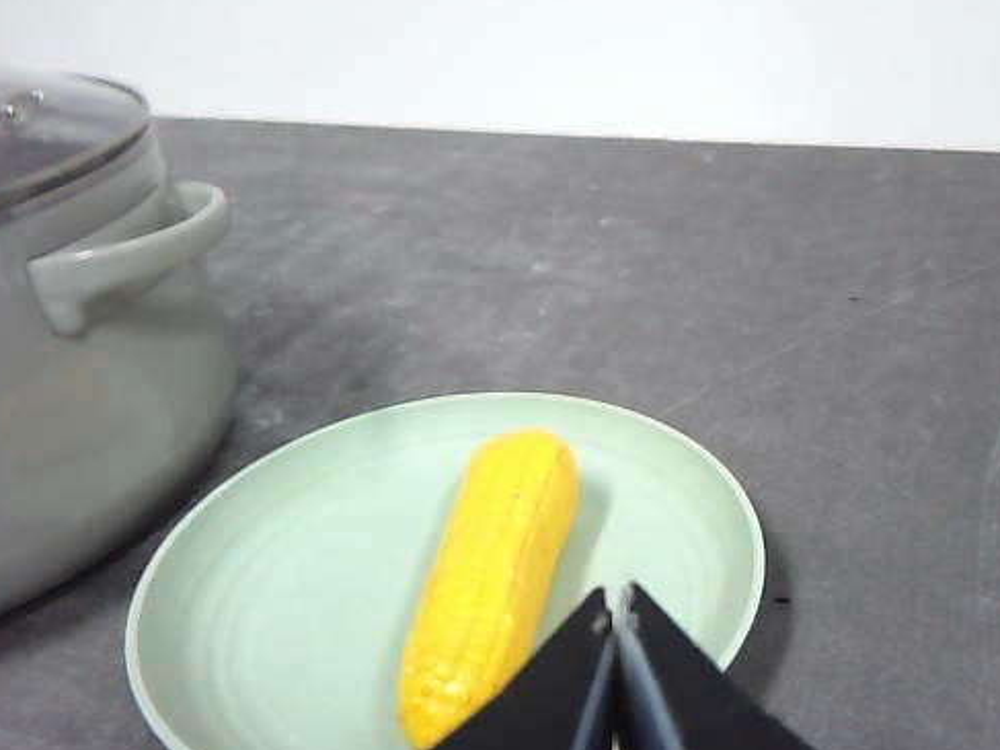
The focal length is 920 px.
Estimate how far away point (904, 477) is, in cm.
37.3
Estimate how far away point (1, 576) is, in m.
0.294
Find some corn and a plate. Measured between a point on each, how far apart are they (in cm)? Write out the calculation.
Corn: at (512, 514), depth ~ 29.9 cm
Plate: at (276, 598), depth ~ 31.9 cm
Difference in the image plane ~ 8.9 cm
Depth difference = 31.9 - 29.9 = 2.0 cm
Straight-line distance = sqrt(difference in the image plane**2 + depth difference**2) = sqrt(8.9**2 + 2.0**2) = 9.1 cm
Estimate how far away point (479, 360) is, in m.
0.472
